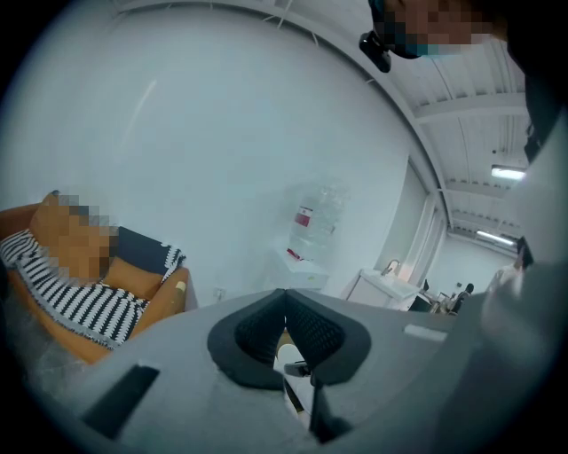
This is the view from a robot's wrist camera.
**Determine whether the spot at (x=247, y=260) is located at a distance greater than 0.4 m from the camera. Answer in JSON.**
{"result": true}

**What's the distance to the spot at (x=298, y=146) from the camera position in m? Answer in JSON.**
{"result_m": 0.835}

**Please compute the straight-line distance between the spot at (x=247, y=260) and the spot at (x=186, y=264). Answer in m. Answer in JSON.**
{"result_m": 0.421}

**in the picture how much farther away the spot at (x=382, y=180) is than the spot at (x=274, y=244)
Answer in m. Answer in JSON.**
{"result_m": 0.246}

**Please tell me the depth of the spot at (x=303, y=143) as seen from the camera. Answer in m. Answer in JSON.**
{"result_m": 0.840}

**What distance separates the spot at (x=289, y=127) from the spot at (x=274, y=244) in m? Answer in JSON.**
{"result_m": 0.816}

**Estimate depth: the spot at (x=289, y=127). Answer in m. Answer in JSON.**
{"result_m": 0.786}

